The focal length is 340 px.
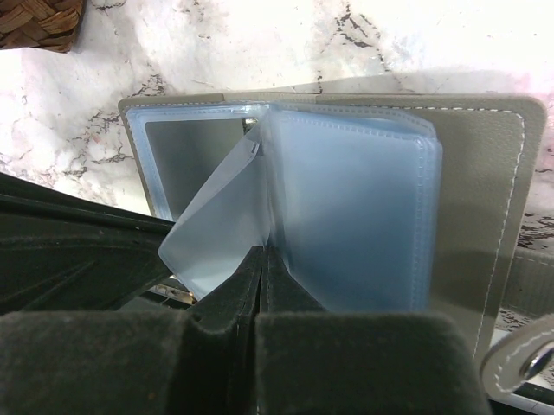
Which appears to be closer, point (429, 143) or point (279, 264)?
point (429, 143)

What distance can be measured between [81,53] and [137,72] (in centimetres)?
3.8

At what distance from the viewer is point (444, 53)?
0.091 metres

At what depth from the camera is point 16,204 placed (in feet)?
0.340

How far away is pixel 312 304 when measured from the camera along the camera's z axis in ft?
0.274

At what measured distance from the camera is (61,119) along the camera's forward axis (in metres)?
0.198

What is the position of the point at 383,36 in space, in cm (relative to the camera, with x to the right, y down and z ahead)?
(3.0, -4.9, 9.7)

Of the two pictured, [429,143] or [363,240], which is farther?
[363,240]

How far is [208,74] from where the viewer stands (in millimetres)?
132

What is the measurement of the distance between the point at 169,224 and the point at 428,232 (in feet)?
0.325

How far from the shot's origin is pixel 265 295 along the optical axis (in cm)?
9.1

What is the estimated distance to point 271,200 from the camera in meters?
0.128

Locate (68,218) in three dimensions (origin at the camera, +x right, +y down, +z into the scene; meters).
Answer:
(-0.071, 0.003, 0.113)

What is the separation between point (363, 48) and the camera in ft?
0.329

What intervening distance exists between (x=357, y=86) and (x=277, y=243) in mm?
63

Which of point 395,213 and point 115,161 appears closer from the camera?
point 395,213

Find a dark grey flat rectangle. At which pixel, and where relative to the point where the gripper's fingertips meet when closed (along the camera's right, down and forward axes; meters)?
(195, 164), offset (-0.031, -0.039, 0.000)

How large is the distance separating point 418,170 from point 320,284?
5.3 centimetres
